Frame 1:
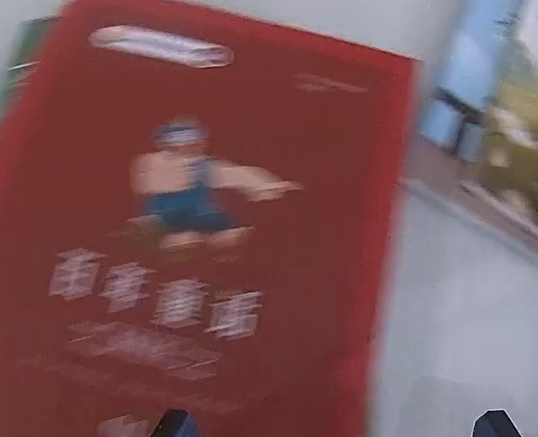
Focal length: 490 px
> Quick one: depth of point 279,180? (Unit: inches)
7.1
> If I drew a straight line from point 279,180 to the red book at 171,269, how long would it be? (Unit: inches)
2.0
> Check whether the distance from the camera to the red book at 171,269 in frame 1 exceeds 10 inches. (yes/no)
no
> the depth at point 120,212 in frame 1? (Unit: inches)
6.6
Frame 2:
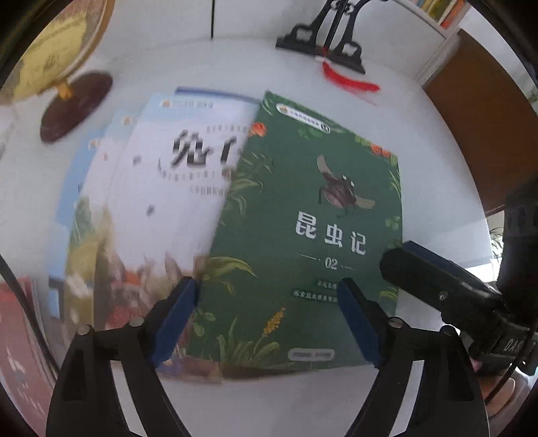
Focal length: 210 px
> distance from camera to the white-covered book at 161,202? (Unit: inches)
5.1
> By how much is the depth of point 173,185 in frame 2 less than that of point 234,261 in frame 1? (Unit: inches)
1.3
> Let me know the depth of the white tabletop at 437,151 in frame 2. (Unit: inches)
9.6
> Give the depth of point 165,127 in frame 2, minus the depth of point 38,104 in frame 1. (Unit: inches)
-1.2
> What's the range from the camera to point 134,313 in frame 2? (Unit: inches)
4.2
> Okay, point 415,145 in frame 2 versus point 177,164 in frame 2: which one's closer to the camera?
point 177,164 in frame 2
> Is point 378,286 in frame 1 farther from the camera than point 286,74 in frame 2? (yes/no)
no
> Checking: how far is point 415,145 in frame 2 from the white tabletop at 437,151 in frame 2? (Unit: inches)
2.7
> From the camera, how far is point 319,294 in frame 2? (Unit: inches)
5.3
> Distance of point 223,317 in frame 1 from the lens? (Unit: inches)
6.3
